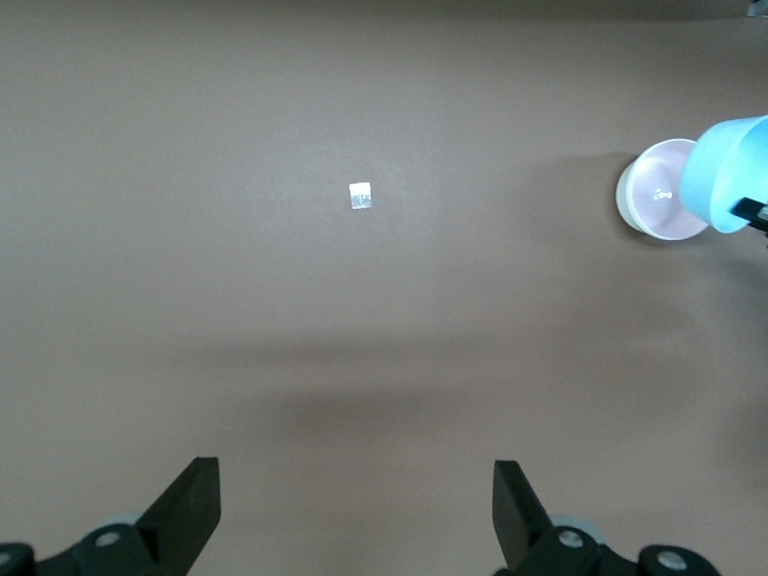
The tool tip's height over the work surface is 42cm.
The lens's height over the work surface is 57cm.
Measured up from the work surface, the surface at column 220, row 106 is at 0cm.
